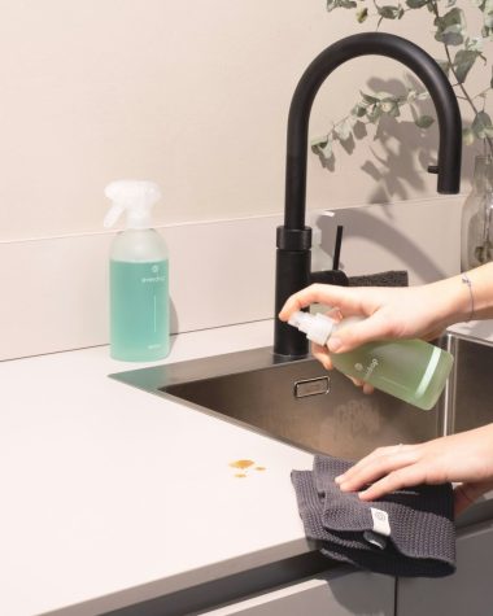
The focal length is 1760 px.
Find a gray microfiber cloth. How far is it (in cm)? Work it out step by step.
Pixel: (372, 537)
Endpoints: (296, 496), (454, 549)
Apparent size = √((454 − 296)² + (549 − 496)²) = 167 px
True size ≈ 16.6 cm
Depth = focal length × true size ÷ apparent size = 1760 × 16.6 ÷ 167 = 174.9 cm
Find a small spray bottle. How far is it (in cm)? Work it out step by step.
Pixel: (138, 275)
Endpoints: (132, 180), (142, 361)
Apparent size = √((142 − 132)² + (361 − 180)²) = 181 px
True size ≈ 23.0 cm
Depth = focal length × true size ÷ apparent size = 1760 × 23.0 ÷ 181 = 223.6 cm
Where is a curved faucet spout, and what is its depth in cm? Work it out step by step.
Pixel: (297, 157)
Endpoints: (274, 352), (411, 43)
Apparent size = √((411 − 274)² + (352 − 43)²) = 338 px
True size ≈ 43.4 cm
Depth = focal length × true size ÷ apparent size = 1760 × 43.4 ÷ 338 = 226.0 cm
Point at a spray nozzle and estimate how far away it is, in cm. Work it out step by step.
Pixel: (131, 202)
Endpoints: (104, 219), (160, 191)
Apparent size = √((160 − 104)² + (219 − 191)²) = 63 px
True size ≈ 7.9 cm
Depth = focal length × true size ÷ apparent size = 1760 × 7.9 ÷ 63 = 220.7 cm
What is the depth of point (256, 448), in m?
1.937
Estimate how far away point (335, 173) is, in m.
2.547
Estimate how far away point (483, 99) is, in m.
2.721
